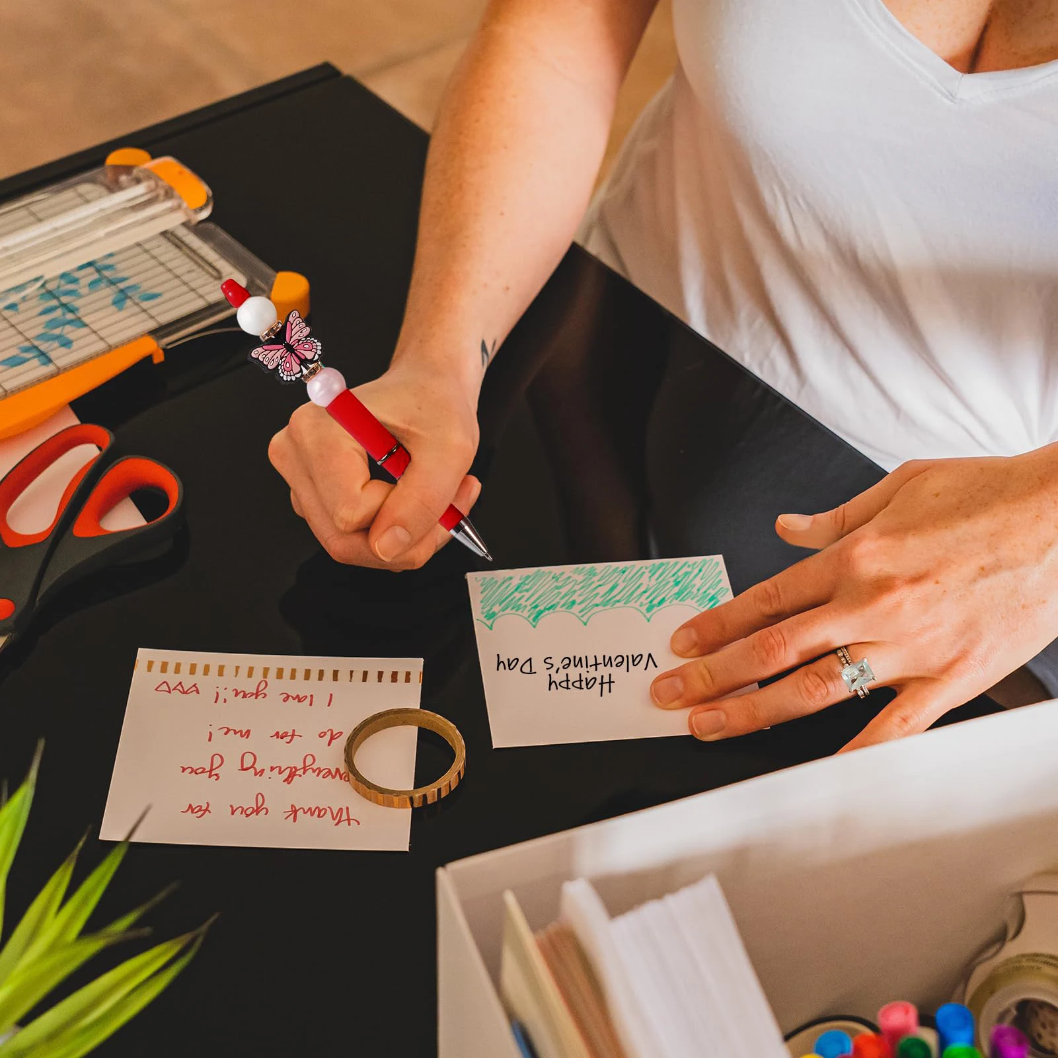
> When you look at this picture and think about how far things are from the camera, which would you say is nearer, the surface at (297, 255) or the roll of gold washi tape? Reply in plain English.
Comparing how far the surface at (297, 255) and the roll of gold washi tape are from the camera, the nearer is the roll of gold washi tape.
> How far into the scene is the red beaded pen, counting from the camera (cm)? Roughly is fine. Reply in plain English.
Seen from the camera, the red beaded pen lies at a depth of 67cm.
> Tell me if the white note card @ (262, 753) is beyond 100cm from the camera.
Nope
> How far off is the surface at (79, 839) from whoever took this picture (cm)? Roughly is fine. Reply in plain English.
Along the camera's viewing axis, the surface at (79, 839) is 62cm out.
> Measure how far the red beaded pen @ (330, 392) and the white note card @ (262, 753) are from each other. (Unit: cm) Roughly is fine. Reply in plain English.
A straight line from the red beaded pen @ (330, 392) to the white note card @ (262, 753) would be 14cm long.
